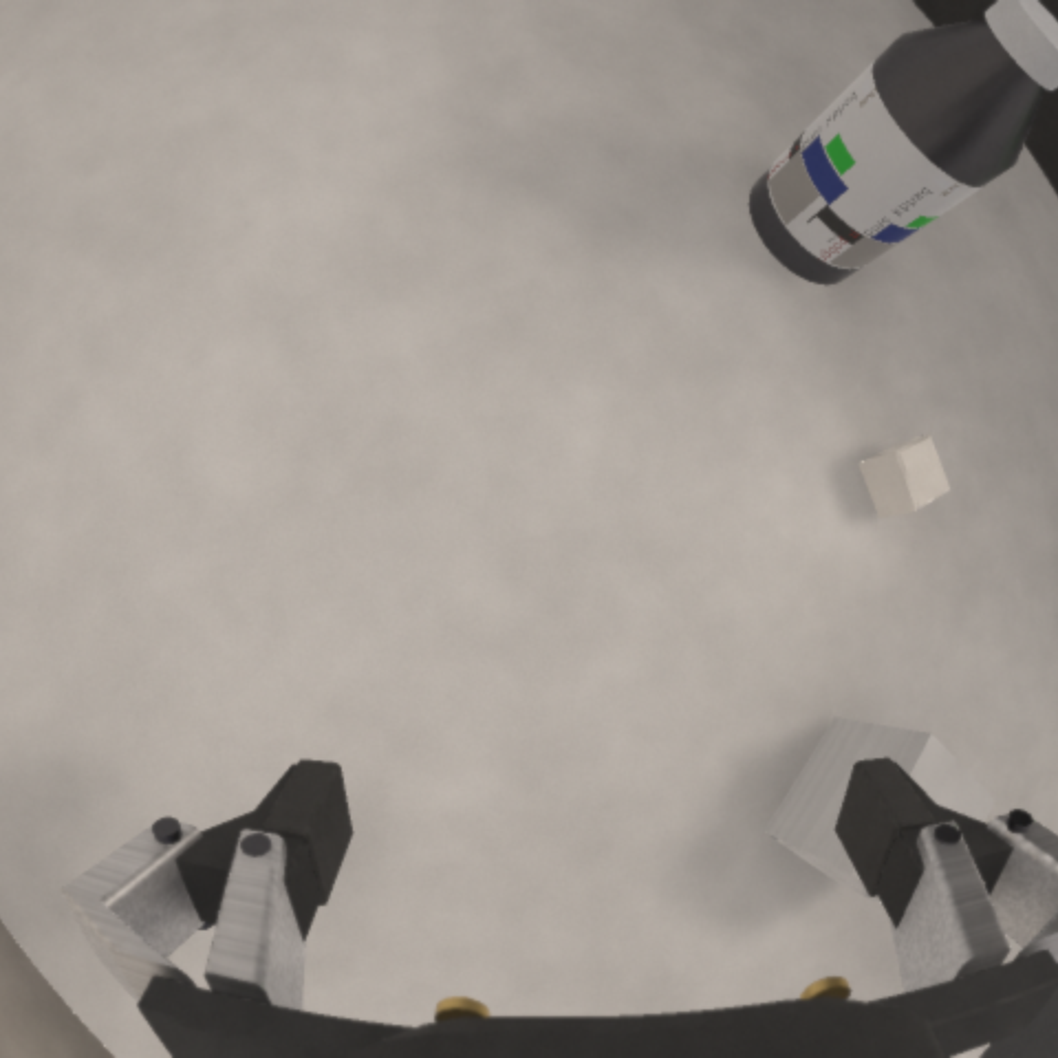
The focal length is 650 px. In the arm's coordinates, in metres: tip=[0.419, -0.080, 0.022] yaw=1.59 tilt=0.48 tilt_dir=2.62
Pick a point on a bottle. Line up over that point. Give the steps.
Bottle: pixel (911, 139)
Where the gripper would land: (507, 731)
Error right in the image: about 0.098 m
Error up in the image: about 0.169 m
Image right, in the arm's axes = (cos(yaw), sin(yaw)) = (cos(1.59), sin(1.59)) = (-0.019, 1.000)
Image up, in the arm's axes = (-sin(yaw), cos(yaw)) = (-1.000, -0.019)
Move = error right * image right + error up * image up = 0.098 * (-0.019, 1.000) + 0.169 * (-1.000, -0.019) = (-0.171, 0.095) m
New position = tip + move = (0.419, -0.080) + (-0.171, 0.095) = (0.248, 0.015) m
Distance to move = sqrt((-0.171)^2 + 0.095^2) = 0.196 m
Lined up before moving (within 0.02 m)? 0.196 >= 0.02, so no
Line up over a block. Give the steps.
Block: pixel (827, 783)
Where the gripper would land: (507, 731)
Error right in the image: about 0.101 m
Error up in the image: about -0.022 m
Image right, in the arm's axes = (cos(yaw), sin(yaw)) = (cos(1.59), sin(1.59)) = (-0.019, 1.000)
Image up, in the arm's axes = (-sin(yaw), cos(yaw)) = (-1.000, -0.019)
Move = error right * image right + error up * image up = 0.101 * (-0.019, 1.000) + (-0.022) * (-1.000, -0.019) = (0.020, 0.101) m
New position = tip + move = (0.419, -0.080) + (0.020, 0.101) = (0.439, 0.021) m
Distance to move = sqrt(0.020^2 + 0.101^2) = 0.103 m
Lined up before moving (within 0.02 m)? 0.103 >= 0.02, so no
